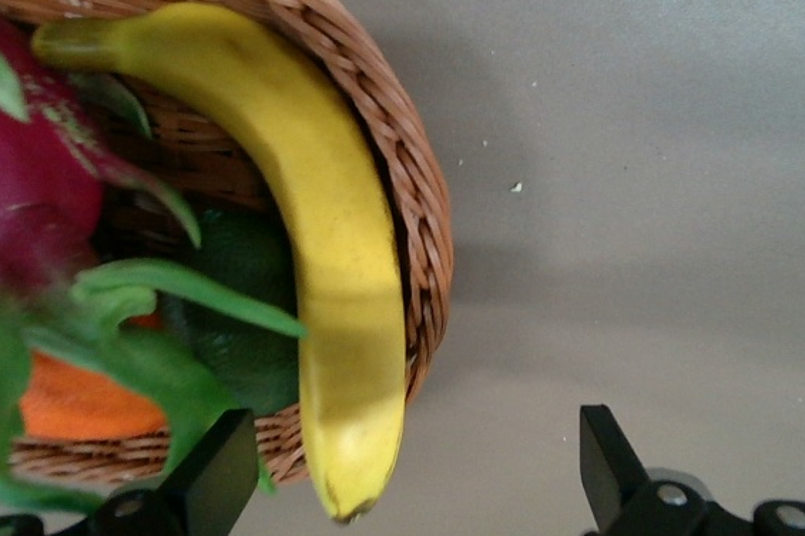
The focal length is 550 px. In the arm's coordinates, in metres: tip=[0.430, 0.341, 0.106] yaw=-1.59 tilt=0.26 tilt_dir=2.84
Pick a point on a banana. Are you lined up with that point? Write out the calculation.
Banana: at (205, 54)
Going straight down, the gripper lands at: (429, 357)
Error right in the picture ≈ -0.067 m
Error up in the picture ≈ 0.101 m
Picture right, in the arm's axes = (cos(yaw), sin(yaw)) = (cos(-1.59), sin(-1.59)) = (-0.019, -1.000)
Picture up, in the arm's axes = (-sin(yaw), cos(yaw)) = (1.000, -0.019)
Move = error right × picture right + error up × picture up = -0.067 × (-0.019, -1.000) + 0.101 × (1.000, -0.019) = (0.102, 0.065) m
Goal = tip + move = (0.430, 0.341) + (0.102, 0.065) = (0.532, 0.406) m
Length of the move = √(0.102² + 0.065²) = 0.121 m
Lined up (within 0.02 m)? 0.121 ≥ 0.02, so no
